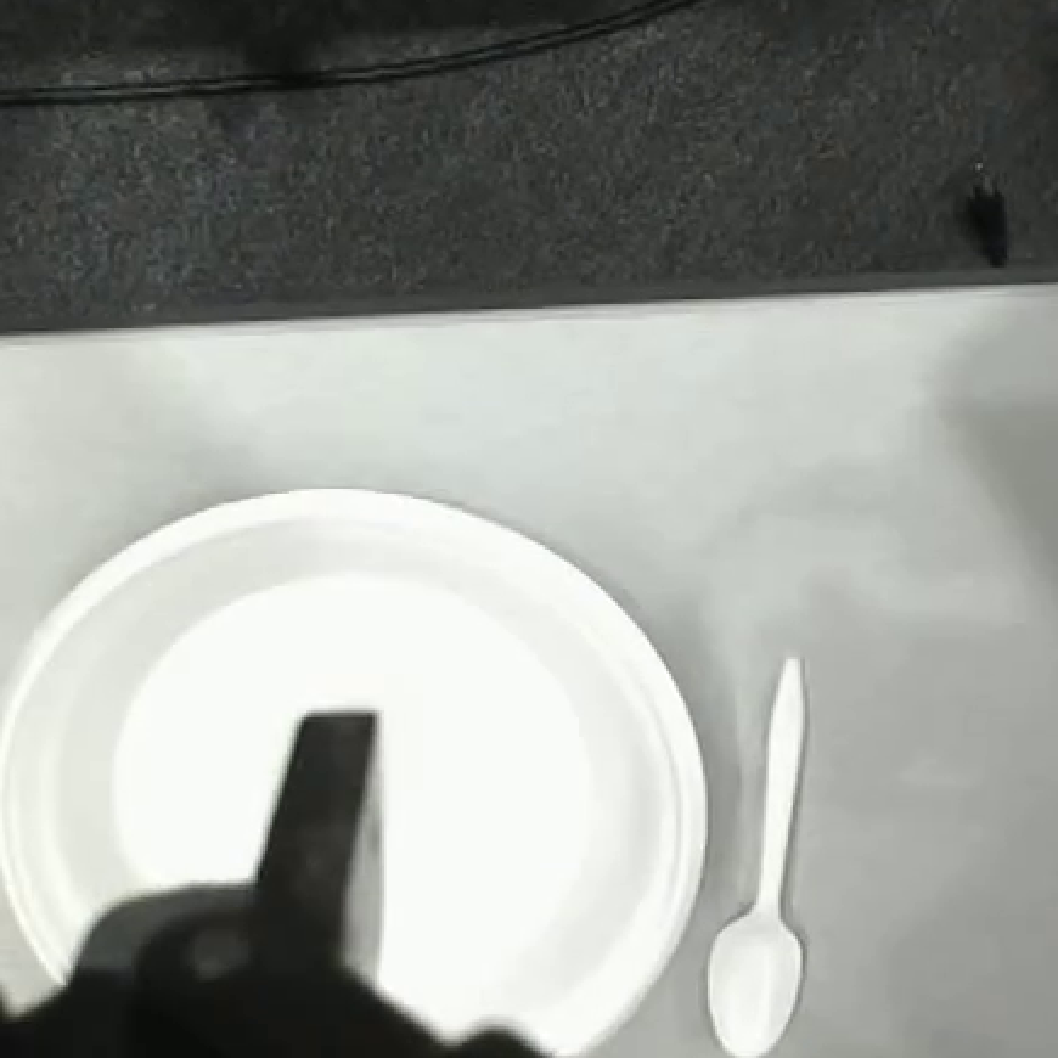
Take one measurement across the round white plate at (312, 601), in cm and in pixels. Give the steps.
Physical size ≈ 22.0 cm
Edges: (9, 703), (703, 811)
Size in pixels = √((703 - 9)² + (811 - 703)²) = 702 px
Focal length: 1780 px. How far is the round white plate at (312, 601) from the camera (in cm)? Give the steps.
Distance from the camera = focal length × physical size / size in pixels = 1780 × 22.0 / 702 = 55.8 cm
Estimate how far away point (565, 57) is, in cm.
125.3
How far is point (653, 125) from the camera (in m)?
1.27
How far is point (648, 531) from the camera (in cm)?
55.2
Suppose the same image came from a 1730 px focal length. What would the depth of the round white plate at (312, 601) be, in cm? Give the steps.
Distance from the camera = focal length × physical size / size in pixels = 1730 × 22.0 / 702 = 54.2 cm
